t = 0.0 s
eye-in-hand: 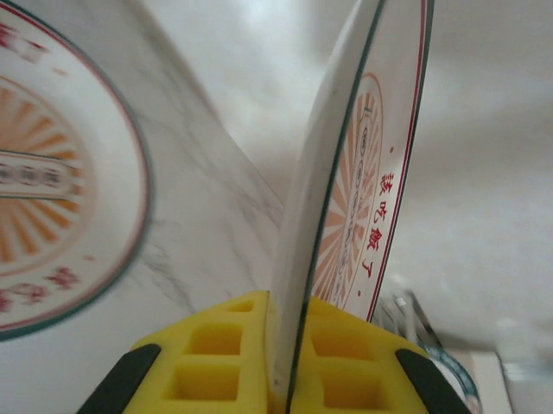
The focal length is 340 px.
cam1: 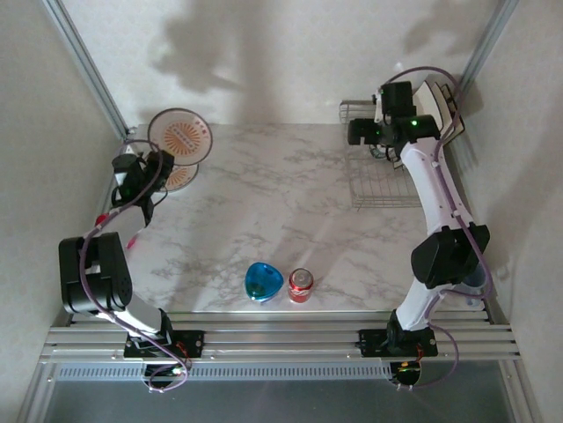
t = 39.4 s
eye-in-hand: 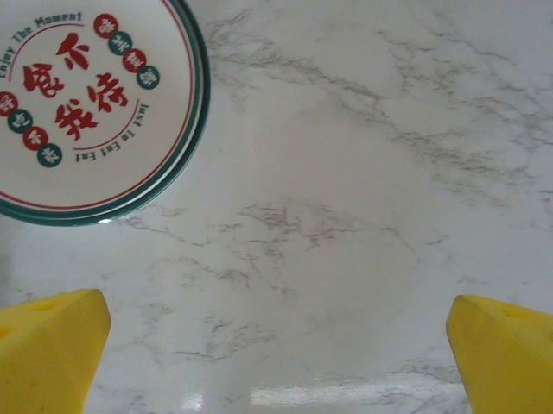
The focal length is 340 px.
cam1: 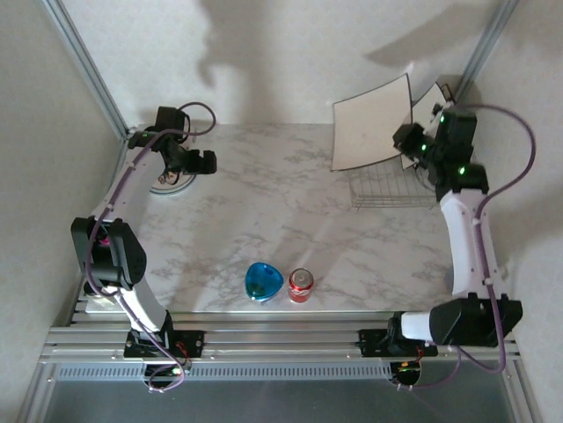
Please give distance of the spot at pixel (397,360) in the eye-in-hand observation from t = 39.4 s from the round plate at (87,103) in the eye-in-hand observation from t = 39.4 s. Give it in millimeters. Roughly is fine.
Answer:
309 mm
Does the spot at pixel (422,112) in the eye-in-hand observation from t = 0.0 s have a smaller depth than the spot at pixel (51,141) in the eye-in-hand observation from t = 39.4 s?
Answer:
No
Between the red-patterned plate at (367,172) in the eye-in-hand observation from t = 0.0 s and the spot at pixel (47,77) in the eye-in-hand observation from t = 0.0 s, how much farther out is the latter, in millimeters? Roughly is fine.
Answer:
72 mm
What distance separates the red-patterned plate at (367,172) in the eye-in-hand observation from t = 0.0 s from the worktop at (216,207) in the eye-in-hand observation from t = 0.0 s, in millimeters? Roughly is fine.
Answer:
249 mm
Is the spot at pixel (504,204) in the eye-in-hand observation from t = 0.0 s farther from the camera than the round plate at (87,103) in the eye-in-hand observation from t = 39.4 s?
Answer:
Yes
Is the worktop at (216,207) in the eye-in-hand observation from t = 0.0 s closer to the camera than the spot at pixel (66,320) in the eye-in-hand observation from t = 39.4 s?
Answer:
No
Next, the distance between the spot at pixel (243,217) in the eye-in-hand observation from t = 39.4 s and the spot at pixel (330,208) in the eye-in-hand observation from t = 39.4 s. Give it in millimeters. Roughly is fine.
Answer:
71 mm
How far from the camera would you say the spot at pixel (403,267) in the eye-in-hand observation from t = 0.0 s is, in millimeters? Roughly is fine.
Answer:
586 mm
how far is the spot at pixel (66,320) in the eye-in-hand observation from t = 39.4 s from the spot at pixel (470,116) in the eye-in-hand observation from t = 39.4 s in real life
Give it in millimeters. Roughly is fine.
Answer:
312 mm
